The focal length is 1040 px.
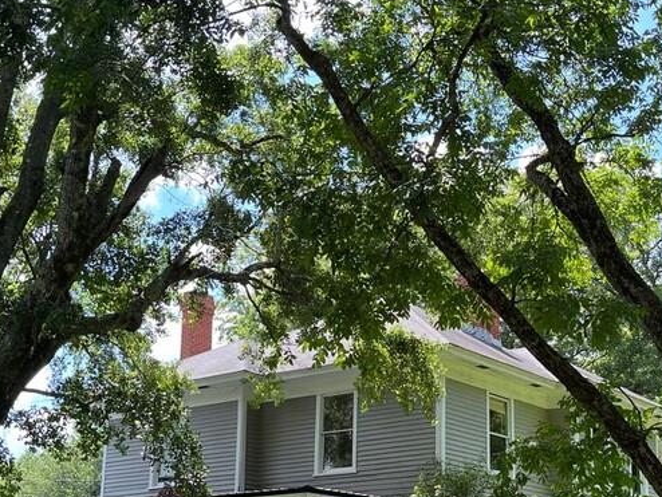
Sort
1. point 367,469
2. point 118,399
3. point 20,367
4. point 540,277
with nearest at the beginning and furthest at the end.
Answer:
point 540,277, point 20,367, point 118,399, point 367,469

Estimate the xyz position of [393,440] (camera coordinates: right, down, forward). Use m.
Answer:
(1.30, 3.98, 21.35)

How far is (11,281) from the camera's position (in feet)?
55.7

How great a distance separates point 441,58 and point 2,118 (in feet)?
19.2

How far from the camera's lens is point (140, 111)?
12338 millimetres

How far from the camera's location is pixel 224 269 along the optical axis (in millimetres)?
14979

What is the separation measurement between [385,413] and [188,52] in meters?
12.5

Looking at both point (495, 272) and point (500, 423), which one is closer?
point (495, 272)

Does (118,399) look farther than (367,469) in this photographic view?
No

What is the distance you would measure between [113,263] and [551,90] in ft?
21.8

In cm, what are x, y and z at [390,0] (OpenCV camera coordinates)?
(63, -256, 1111)

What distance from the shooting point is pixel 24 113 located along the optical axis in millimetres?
17504

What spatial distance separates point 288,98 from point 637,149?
455 cm

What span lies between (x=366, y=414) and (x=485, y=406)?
2657 mm

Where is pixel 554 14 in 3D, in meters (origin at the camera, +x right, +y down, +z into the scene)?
(2.06, -2.15, 9.76)

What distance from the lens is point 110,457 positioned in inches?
1030

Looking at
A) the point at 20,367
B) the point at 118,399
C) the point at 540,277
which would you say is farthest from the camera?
the point at 118,399

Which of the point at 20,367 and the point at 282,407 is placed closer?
the point at 20,367

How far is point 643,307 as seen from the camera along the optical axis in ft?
31.3

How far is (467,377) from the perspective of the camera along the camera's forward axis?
2190 cm

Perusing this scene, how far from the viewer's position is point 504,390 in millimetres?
22947

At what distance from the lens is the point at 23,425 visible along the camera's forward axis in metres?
15.0

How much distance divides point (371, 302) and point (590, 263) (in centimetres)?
322
